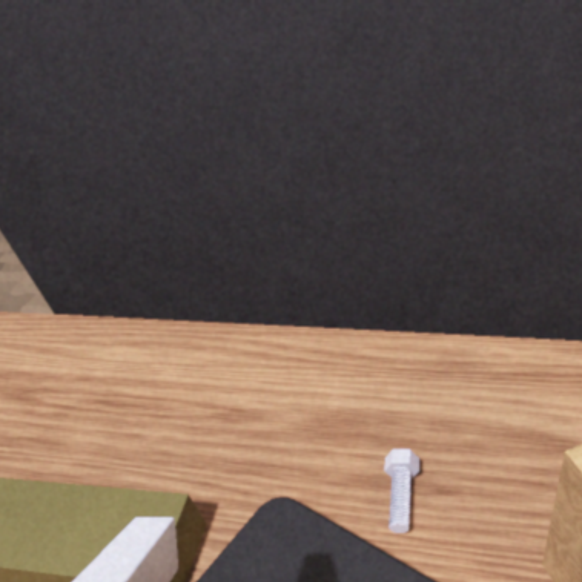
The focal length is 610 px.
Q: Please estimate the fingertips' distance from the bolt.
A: about 11 cm
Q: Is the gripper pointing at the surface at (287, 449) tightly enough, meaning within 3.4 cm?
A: no
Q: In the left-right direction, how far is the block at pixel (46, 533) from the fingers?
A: left by 13 cm
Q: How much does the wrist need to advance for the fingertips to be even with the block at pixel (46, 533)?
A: about 9 cm
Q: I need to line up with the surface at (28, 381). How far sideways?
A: left by 19 cm
